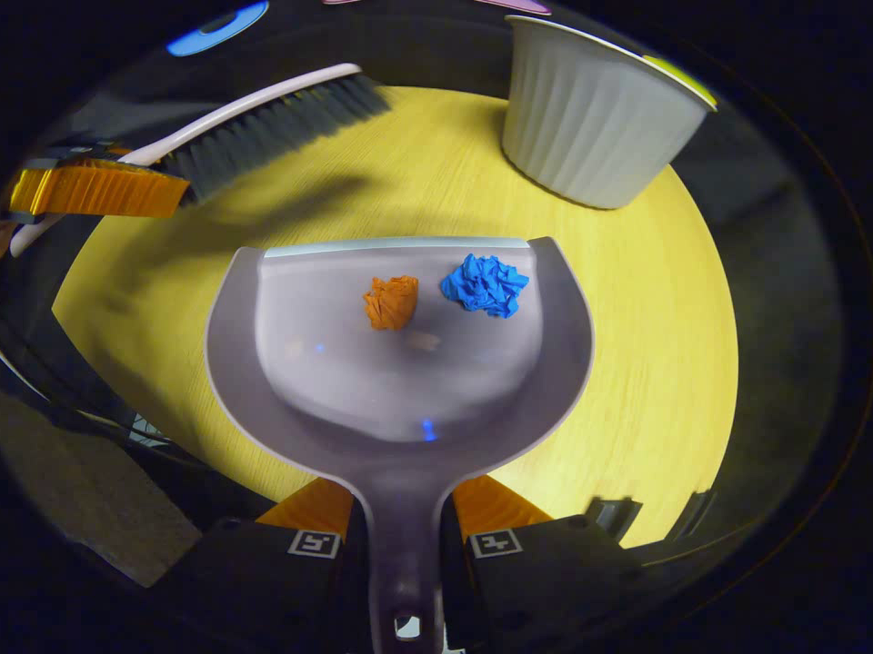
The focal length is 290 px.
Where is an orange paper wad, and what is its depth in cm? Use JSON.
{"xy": [392, 302], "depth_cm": 17.6}
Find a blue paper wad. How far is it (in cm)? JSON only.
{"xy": [486, 283], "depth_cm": 16.9}
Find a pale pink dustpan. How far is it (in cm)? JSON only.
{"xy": [401, 382], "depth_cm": 16.8}
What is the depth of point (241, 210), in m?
0.25
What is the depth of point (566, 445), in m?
0.17
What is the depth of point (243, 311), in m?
0.17
